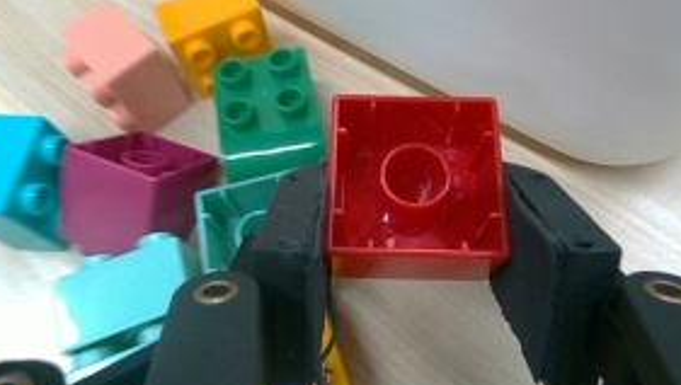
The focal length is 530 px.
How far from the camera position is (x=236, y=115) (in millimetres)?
163

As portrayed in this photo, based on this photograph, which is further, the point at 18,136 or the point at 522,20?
the point at 18,136

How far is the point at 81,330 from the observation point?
127 millimetres

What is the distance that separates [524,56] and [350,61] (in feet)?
0.254

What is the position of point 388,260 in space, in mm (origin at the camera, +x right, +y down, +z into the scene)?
(8, 12, 91)

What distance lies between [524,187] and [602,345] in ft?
0.091

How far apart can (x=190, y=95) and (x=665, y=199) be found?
0.162 m

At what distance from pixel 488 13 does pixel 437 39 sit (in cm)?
2.3

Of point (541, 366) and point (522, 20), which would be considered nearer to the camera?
point (541, 366)

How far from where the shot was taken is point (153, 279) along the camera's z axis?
0.430ft

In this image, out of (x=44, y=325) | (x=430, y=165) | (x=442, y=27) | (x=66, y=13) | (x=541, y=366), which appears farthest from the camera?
(x=66, y=13)

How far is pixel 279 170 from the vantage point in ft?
0.529

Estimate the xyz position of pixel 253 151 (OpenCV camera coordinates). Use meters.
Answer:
(-0.026, -0.012, 0.157)

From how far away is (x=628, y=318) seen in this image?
65mm

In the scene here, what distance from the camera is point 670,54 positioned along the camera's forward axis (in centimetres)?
10.5

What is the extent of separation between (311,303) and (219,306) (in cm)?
1.4

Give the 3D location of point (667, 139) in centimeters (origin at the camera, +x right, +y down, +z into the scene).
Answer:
(8.5, -1.4, 13.2)

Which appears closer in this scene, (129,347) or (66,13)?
(129,347)

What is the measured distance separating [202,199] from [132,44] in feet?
0.189

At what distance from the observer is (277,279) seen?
0.243 feet

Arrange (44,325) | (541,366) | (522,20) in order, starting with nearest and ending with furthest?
(541,366) → (522,20) → (44,325)

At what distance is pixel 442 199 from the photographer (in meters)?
0.094

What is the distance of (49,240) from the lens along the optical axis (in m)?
0.164
